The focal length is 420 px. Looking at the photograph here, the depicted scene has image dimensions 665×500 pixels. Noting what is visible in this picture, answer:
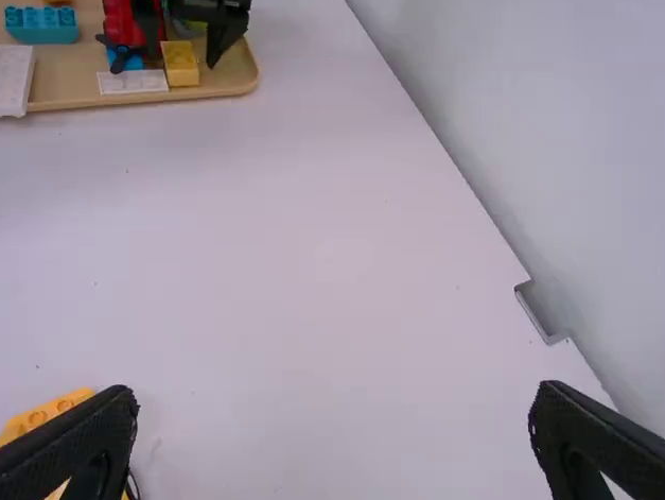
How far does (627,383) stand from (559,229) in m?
0.16

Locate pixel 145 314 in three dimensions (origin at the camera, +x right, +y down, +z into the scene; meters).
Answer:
(-0.147, 0.051, 0.327)

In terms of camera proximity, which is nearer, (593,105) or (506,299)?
(593,105)

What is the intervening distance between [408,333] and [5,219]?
352mm

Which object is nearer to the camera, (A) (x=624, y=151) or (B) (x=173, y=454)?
(B) (x=173, y=454)

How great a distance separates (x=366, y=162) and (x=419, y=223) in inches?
3.57

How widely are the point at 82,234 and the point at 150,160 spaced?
0.313 ft

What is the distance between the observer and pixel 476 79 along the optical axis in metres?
0.47

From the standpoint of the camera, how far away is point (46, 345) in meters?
0.30

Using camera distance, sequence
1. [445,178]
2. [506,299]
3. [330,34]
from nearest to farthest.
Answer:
[506,299]
[445,178]
[330,34]

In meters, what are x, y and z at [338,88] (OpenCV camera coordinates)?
(0.008, -0.199, 0.515)

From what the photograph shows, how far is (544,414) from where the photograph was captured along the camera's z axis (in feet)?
0.29

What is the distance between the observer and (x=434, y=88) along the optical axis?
20.86 inches

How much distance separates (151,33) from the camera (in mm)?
380

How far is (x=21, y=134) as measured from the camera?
0.38 metres

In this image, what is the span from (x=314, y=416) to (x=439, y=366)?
0.12 metres

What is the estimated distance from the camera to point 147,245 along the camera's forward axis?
1.168ft

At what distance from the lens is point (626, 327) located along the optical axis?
0.38 metres

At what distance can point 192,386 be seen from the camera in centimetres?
30.8

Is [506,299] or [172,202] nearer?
[172,202]

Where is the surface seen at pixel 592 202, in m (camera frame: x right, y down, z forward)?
(0.239, -0.044, 0.379)

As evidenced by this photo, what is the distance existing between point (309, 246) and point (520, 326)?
0.716ft

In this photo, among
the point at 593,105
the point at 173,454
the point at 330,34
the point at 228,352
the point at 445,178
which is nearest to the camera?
the point at 173,454
